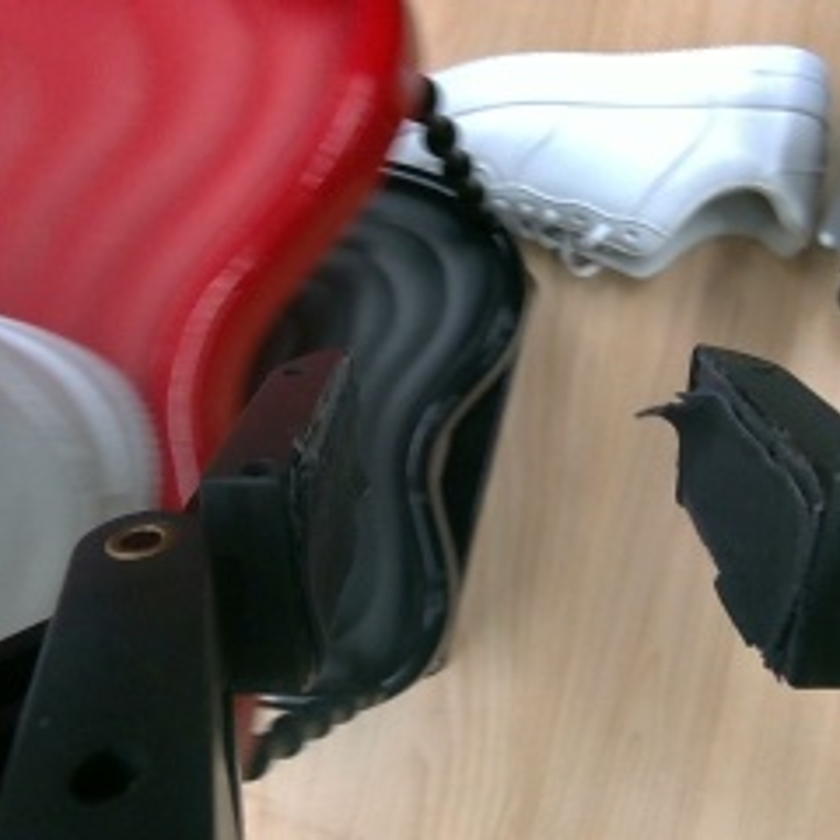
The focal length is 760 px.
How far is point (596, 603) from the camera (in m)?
0.47
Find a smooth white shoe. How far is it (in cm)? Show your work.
Location: (645, 152)
Edge pixels: (630, 53), (638, 274)
Size in the image = sqrt((638 - 630)^2 + (274 - 53)^2) = 221 px
Physical size ≈ 12.2 cm
Distance from the camera = focal length * physical size / size in the image = 760 * 12.2 / 221 = 42.0 cm
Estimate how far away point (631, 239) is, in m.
0.43
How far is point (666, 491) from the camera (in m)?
0.47
